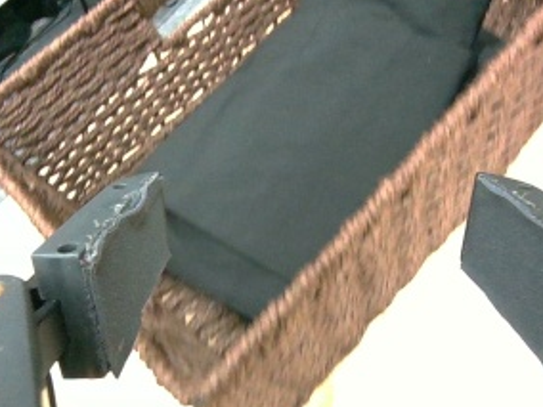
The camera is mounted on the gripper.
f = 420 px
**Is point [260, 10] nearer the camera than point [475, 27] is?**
no

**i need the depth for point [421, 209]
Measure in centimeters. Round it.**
About 20cm.

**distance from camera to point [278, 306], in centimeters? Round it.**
About 15cm from the camera.

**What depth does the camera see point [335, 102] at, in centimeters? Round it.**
29cm or so.

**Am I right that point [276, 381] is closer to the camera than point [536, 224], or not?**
no

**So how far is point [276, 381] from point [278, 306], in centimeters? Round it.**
Approximately 5cm.

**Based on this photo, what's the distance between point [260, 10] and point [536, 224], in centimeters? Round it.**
~37cm

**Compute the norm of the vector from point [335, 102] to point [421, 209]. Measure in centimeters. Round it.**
I get 12cm.

